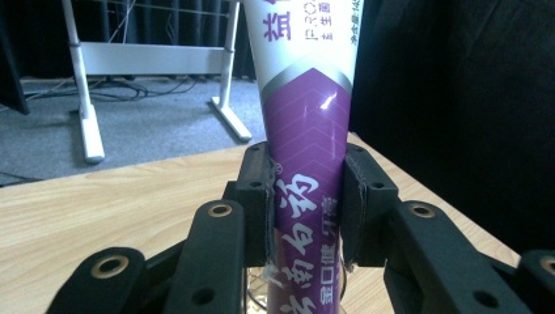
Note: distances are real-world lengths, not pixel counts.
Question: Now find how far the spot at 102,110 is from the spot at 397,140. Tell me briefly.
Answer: Roughly 158 cm in a straight line.

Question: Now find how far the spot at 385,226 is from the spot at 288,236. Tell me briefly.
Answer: Roughly 3 cm in a straight line.

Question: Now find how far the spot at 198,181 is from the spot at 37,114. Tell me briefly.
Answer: Roughly 155 cm in a straight line.

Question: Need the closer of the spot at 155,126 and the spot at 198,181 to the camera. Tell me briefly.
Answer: The spot at 198,181 is closer to the camera.

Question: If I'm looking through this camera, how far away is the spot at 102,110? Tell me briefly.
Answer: About 158 cm from the camera.

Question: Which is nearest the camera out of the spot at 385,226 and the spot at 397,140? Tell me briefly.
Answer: The spot at 385,226 is nearer.

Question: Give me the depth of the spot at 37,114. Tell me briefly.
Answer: The depth is 144 cm.

